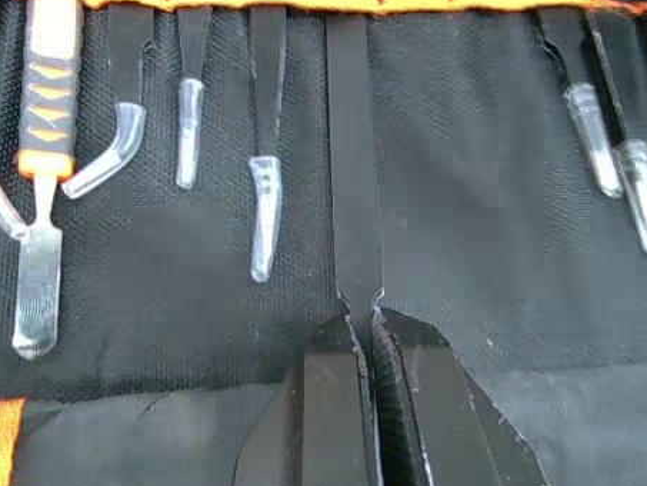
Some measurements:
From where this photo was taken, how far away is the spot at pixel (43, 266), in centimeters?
10.4 centimeters.
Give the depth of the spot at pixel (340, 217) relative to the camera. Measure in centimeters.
11.6 centimeters.
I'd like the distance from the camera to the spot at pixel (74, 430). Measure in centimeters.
9.6 centimeters.
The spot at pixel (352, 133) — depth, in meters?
0.122 meters.
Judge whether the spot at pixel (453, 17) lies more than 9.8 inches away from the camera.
No.
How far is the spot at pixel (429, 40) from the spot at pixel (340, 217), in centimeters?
4.9 centimeters.
